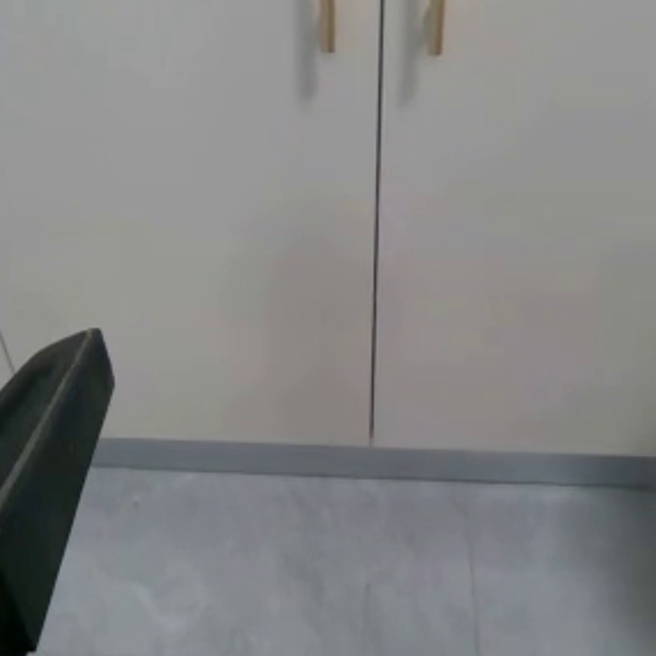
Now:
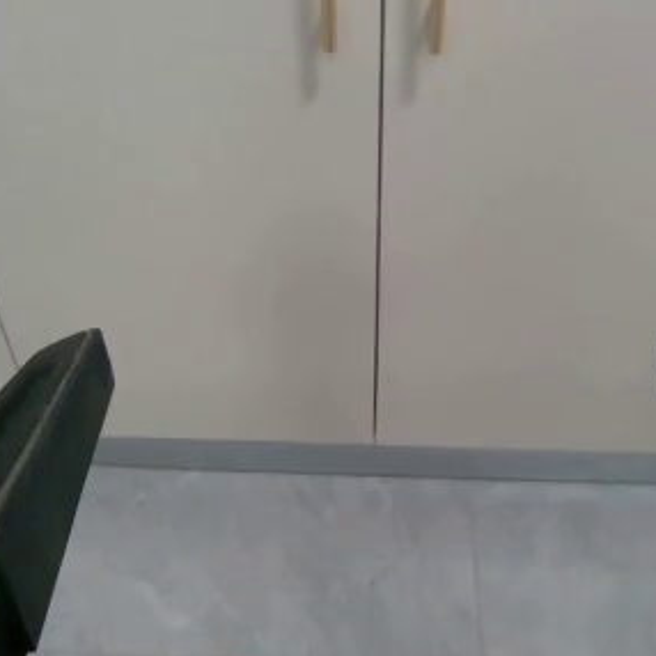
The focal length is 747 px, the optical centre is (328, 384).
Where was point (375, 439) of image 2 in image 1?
[371, 441]
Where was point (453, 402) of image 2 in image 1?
[450, 405]
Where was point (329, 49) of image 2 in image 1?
[327, 50]
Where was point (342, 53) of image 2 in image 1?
[341, 54]
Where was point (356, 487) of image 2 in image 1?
[353, 489]
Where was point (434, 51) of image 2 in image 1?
[434, 52]
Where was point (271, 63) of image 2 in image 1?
[269, 63]
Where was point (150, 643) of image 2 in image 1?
[144, 646]
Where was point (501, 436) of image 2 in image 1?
[498, 439]
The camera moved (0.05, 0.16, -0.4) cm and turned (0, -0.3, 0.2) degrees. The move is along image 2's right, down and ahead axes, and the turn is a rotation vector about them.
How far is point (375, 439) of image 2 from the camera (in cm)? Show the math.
In image 1: (371, 441)
Lens distortion: small
Corrected for the turn = (371, 441) rotated by (0, 0.3, -0.2) degrees = (375, 441)
Shift in y = 441 - 439 = 2 px, too small to triangulate
Depth by eye ≈ 90.9 cm
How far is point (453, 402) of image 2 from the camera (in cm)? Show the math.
In image 1: (450, 405)
Lens distortion: small
Corrected for the turn = (450, 405) rotated by (0, 0.3, -0.2) degrees = (454, 405)
Shift in y = 405 - 402 = 3 px, too small to triangulate
Depth by eye ≈ 85.9 cm
